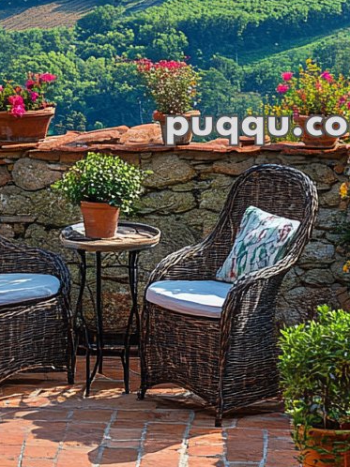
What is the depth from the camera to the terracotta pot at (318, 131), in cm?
720.3
